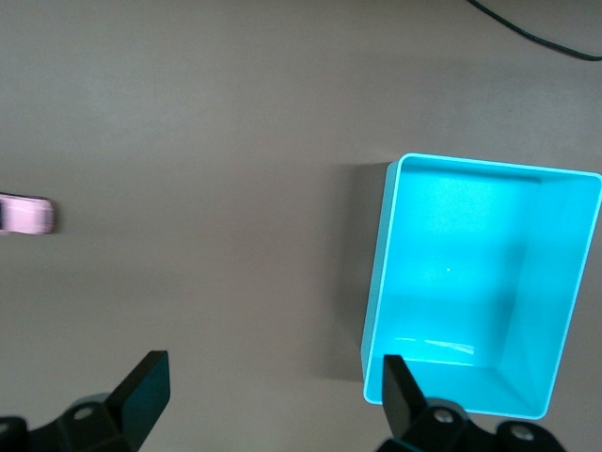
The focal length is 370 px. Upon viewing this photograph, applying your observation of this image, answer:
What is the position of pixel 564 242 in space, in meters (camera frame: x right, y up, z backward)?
(0.330, -0.019, -0.455)

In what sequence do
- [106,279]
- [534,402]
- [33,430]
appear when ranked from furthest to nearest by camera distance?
[106,279], [534,402], [33,430]

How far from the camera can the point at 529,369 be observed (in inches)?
19.23

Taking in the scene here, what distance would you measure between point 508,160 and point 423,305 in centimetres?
24.1

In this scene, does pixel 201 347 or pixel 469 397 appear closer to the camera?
pixel 469 397

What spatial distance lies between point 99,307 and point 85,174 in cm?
20.2

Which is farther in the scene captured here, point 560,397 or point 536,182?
point 560,397

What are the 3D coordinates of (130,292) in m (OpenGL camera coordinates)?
(-0.264, -0.099, -0.552)

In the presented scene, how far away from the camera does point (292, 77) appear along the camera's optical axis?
494mm

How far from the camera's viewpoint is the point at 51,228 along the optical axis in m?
0.535

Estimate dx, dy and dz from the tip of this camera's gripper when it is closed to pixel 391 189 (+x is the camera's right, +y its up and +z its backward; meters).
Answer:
(0.116, 0.104, -0.268)

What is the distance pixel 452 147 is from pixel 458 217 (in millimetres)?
99

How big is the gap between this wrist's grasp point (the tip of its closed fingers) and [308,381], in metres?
0.451

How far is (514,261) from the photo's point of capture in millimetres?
534

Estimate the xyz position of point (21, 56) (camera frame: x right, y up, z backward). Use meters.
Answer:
(-0.385, 0.232, -0.492)

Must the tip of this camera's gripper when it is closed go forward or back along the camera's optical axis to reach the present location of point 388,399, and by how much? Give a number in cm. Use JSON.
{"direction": "back", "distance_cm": 2.8}

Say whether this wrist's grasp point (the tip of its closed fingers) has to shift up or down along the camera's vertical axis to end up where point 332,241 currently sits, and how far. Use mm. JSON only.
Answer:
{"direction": "up", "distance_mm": 39}

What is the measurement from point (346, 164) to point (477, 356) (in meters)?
0.359

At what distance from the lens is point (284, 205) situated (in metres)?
0.525

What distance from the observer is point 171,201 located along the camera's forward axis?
1.726ft

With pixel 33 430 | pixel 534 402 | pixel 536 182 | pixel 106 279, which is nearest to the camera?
pixel 33 430

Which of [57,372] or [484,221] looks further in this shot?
[57,372]

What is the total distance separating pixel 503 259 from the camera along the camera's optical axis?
1.750 feet

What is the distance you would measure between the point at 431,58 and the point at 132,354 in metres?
0.621

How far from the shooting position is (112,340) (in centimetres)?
56.6

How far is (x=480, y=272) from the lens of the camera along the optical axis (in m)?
0.537

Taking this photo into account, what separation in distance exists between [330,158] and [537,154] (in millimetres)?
292
